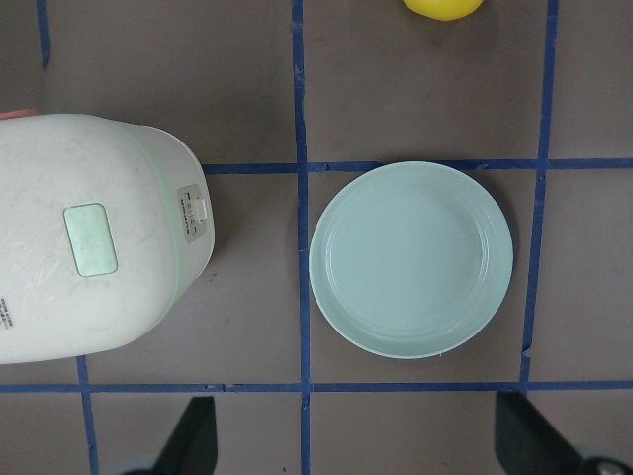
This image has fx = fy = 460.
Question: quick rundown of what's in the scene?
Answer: A round pale green plate sits on a grey-brown surface marked with a grid of blue tape. A white rounded appliance is on the left, partly out of frame, with a bit of something reddish behind it. A yellow object is cut off at the top edge, and dark gripper fingers show at the bottom.

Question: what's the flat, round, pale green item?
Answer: It's a plate.

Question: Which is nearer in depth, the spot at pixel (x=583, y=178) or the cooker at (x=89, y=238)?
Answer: Depth-wise, of the spot at pixel (x=583, y=178) and the cooker at (x=89, y=238), the nearer is the cooker at (x=89, y=238).

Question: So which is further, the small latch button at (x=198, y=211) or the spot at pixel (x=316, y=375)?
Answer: Out of the small latch button at (x=198, y=211) and the spot at pixel (x=316, y=375), the one further from the camera is the spot at pixel (x=316, y=375).

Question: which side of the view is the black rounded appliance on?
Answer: Left side, but it's white, not black.

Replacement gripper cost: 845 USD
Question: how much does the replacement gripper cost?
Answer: The replacement gripper costs 845 USD.

